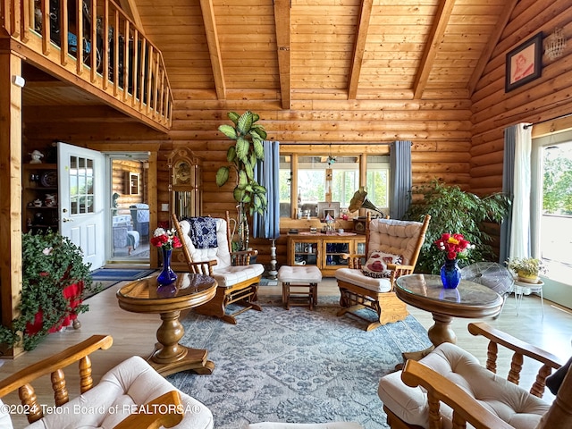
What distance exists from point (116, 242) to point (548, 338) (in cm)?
780

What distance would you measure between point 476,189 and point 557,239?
4.97ft

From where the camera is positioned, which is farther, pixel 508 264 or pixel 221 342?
pixel 508 264

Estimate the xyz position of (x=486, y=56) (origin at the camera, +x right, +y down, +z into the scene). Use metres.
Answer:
(3.16, -2.48, 4.46)

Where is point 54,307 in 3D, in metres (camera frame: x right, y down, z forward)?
(-2.11, 0.84, 2.59)

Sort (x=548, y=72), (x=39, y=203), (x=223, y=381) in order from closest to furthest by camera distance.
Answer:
(x=223, y=381), (x=548, y=72), (x=39, y=203)

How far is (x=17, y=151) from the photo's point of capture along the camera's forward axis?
2.33 m

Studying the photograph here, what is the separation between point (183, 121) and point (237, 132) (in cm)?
131

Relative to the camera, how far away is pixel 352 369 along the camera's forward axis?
2.17 meters

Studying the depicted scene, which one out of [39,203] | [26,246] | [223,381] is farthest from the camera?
[39,203]

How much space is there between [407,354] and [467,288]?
2.36 feet

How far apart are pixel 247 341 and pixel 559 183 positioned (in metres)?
4.19

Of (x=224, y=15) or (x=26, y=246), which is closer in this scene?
(x=26, y=246)

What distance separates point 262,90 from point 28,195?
429 centimetres

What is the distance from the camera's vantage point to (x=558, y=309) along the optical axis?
335 cm

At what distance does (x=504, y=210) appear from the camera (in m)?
3.88

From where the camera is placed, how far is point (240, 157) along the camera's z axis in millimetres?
4344

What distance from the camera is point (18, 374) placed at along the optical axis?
1.10m

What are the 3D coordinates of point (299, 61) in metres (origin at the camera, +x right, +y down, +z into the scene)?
(0.23, -2.52, 4.65)

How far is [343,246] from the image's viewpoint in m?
4.62

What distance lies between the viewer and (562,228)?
350 centimetres

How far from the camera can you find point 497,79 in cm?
438

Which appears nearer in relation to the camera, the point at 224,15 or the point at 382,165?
the point at 224,15
